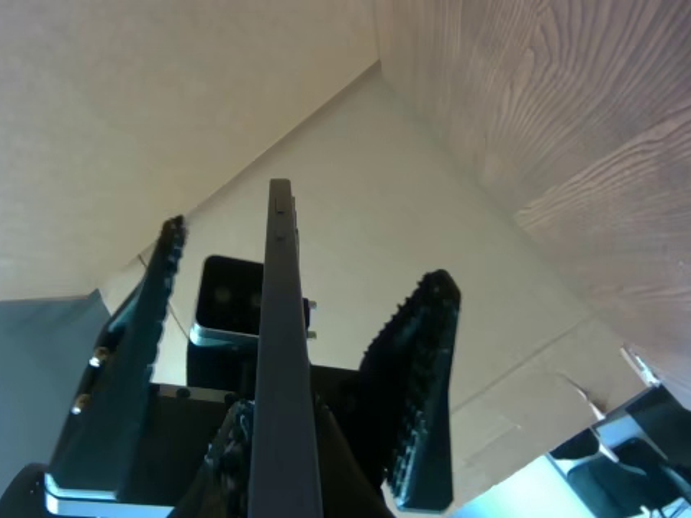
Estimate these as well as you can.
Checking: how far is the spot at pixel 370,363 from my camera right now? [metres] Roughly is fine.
0.20
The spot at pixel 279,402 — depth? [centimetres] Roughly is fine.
8
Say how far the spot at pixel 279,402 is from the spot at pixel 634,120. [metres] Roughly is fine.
0.42
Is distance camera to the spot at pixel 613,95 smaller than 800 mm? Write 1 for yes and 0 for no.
1
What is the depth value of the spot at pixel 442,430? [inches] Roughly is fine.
6
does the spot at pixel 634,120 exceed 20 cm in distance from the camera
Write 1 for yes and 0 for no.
1
